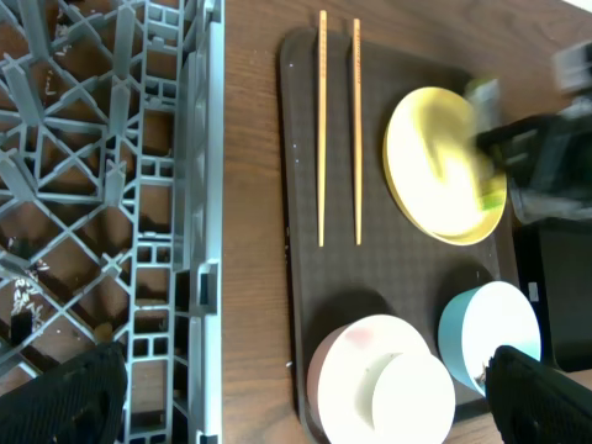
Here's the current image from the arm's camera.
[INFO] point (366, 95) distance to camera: 43.6 centimeters
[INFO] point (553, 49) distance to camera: 63.0 centimeters
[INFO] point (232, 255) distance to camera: 34.3 centimeters
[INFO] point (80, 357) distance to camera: 8.2 centimeters
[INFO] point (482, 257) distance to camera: 47.1 centimeters
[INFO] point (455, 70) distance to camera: 49.8 centimeters
